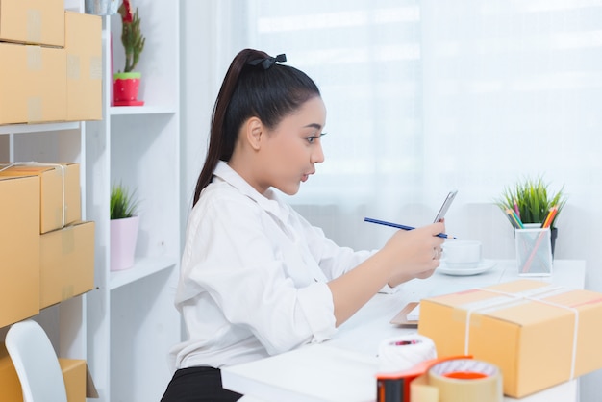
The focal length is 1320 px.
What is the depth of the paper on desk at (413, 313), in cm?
228.3
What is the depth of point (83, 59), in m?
2.502
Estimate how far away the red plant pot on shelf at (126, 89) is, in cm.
293.6
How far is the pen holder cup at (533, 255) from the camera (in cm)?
265.2
